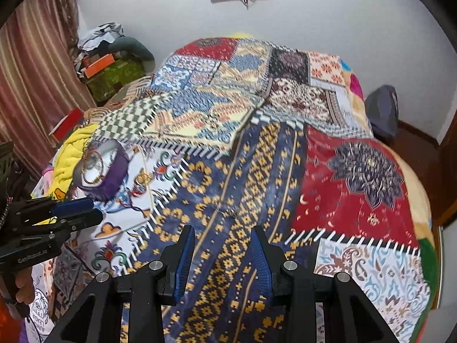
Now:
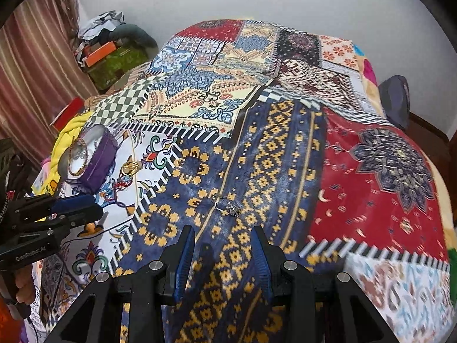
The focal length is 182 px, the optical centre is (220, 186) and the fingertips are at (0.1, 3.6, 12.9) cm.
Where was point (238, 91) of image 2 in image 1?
[235, 114]
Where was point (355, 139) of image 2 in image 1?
[331, 153]
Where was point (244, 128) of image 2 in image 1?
[240, 147]
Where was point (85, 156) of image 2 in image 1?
[100, 167]
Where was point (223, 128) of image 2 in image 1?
[223, 147]
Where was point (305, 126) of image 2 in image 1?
[289, 145]
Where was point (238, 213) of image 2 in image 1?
[236, 215]
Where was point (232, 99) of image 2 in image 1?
[230, 121]
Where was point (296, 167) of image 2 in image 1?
[281, 178]
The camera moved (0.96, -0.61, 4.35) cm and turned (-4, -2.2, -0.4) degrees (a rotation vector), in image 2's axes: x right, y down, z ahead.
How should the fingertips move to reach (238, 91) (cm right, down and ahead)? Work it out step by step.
Same point in image 1: (235, 114)
Lens distortion: too large to triangulate
Depth by eye ≈ 21.7 cm
Right of the camera ≈ 2.5 cm
Down from the camera ≈ -12.6 cm
From the fingertips = (right, down, depth) − fingertips = (2.5, -12.6, 21.7) − (0.1, 3.6, 12.9) = (2.4, -16.2, 8.8) cm
Between the fingers? no
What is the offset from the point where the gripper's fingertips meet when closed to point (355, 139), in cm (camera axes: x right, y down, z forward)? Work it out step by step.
Same point in image 1: (331, 153)
Lens distortion: too large to triangulate
Depth by eye ≈ 14.4 cm
Right of the camera ≈ 14.0 cm
Down from the camera ≈ -4.8 cm
From the fingertips = (right, down, depth) − fingertips = (14.0, -4.8, 14.4) − (0.1, 3.6, 12.9) = (13.9, -8.4, 1.5) cm
Between the fingers? no
